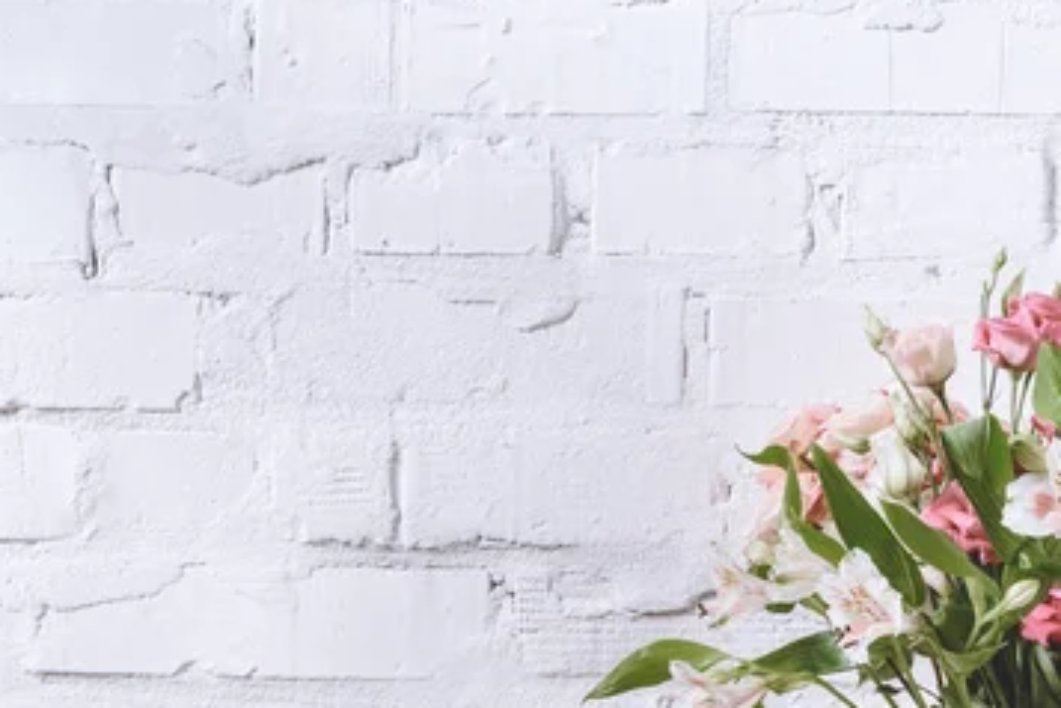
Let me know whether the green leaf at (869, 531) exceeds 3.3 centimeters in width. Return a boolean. false
